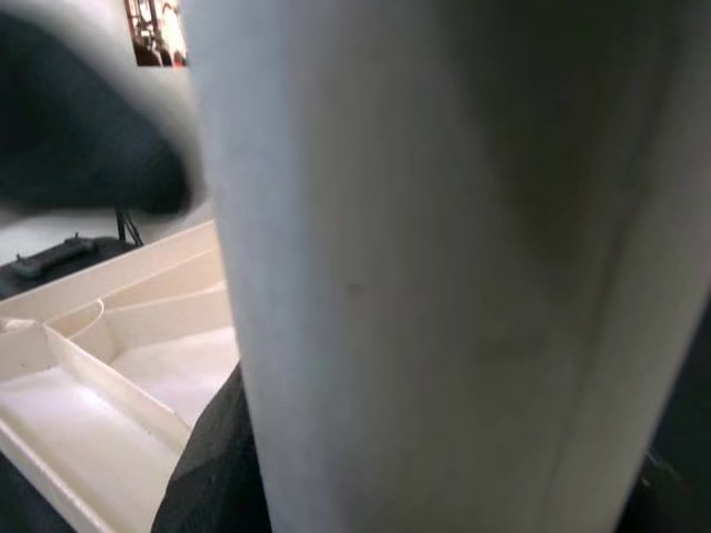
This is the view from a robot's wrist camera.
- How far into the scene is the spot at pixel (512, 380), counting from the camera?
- 2.1 in
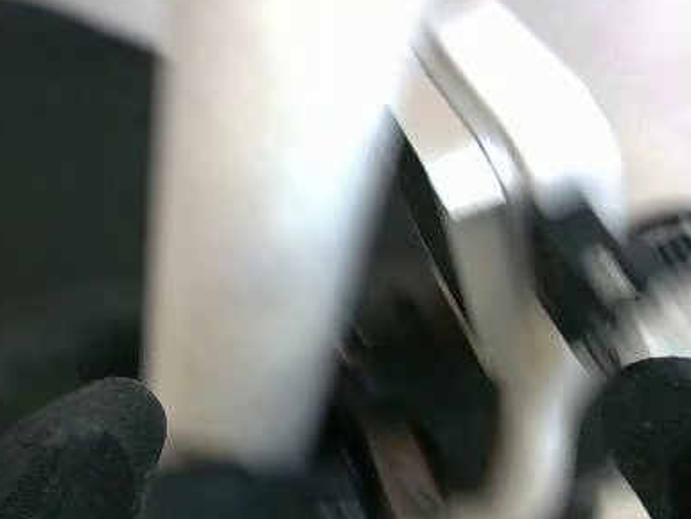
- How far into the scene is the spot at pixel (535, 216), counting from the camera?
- 4.8 in
